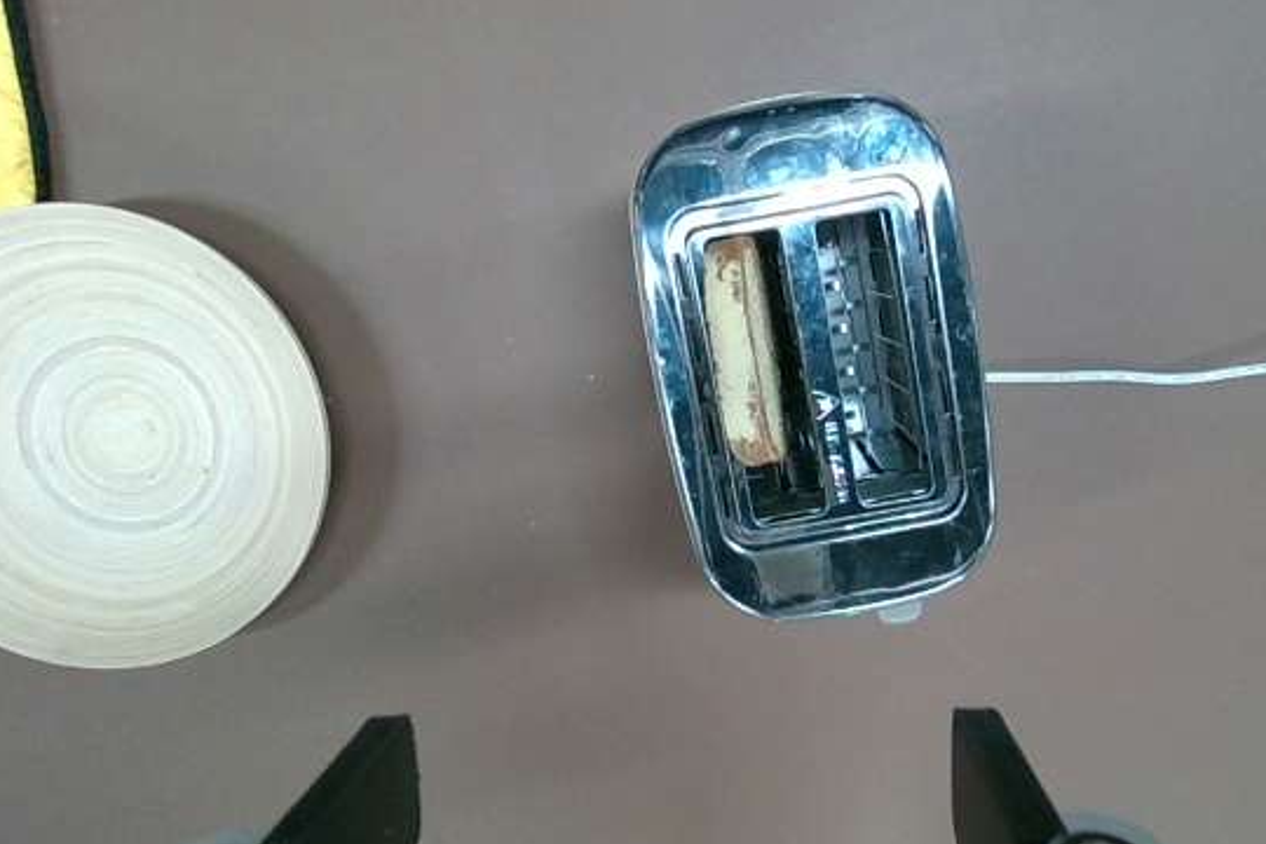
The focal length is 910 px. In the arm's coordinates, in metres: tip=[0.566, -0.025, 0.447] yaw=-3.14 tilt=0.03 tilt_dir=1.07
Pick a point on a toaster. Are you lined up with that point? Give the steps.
Toaster: at (795, 223)
Going straight down, the gripper lands at: (726, 444)
Offset right in the image ≈ 0.033 m
Offset up in the image ≈ 0.102 m
Image right, in the arm's axes = (cos(yaw), sin(yaw)) = (cos(-3.14), sin(-3.14)) = (-1.000, -0.002)
Image up, in the arm's axes = (-sin(yaw), cos(yaw)) = (0.002, -1.000)
Move = offset right · image right + offset up · image up = 0.033 · (-1.000, -0.002) + 0.102 · (0.002, -1.000) = (-0.033, -0.102) m
Goal = tip + move = (0.566, -0.025) + (-0.033, -0.102) = (0.533, -0.127) m
Distance to move = √((-0.033)² + (-0.102)²) = 0.107 m
Lined up (within 0.02 m)? 0.107 ≥ 0.02, so no
